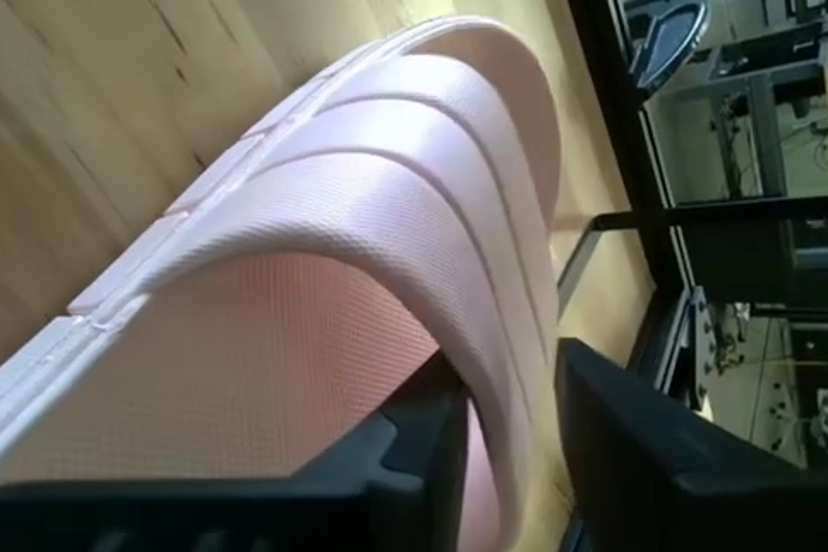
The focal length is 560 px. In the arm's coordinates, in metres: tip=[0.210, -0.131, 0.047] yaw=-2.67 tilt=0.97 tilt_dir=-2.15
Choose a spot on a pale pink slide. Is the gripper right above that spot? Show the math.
Pale pink slide: at (338, 302)
Spot straight below the gripper: (519, 362)
Offset right in the image ≈ 0.006 m (measured parallel to the ground, though from here the point appears left of the landing spot)
Offset up in the image ≈ 0.012 m
Image right, in the arm's axes = (cos(yaw), sin(yaw)) = (cos(-2.67), sin(-2.67)) = (-0.891, -0.454)
Image up, in the arm's axes = (-sin(yaw), cos(yaw)) = (0.454, -0.891)
Move = offset right · image right + offset up · image up = 0.006 · (-0.891, -0.454) + 0.012 · (0.454, -0.891) = (0.000, -0.013) m
New position = tip + move = (0.210, -0.131) + (0.000, -0.013) = (0.210, -0.144) m
Length of the move = √(0.000² + (-0.013)²) = 0.013 m
Lined up (within 0.02 m)? 0.013 < 0.02, so yes
